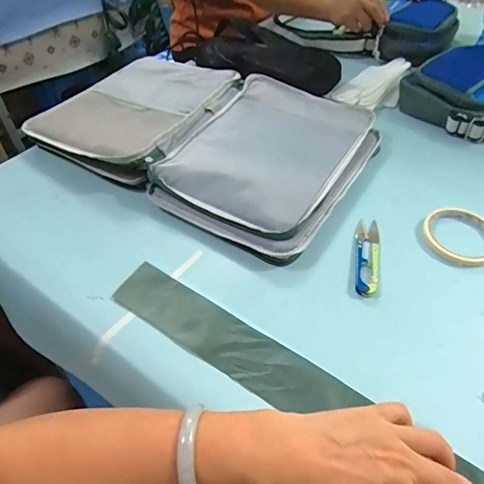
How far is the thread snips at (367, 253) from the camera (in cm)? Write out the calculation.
Edges: (362, 219), (363, 296)
Physical size: about 9.1 cm
Size in pixels = sqrt((363 - 362)^2 + (296 - 219)^2) = 77 px
Focal length: about 390 px
Depth = focal length * physical size / size in pixels = 390 * 9.1 / 77 = 46.1 cm
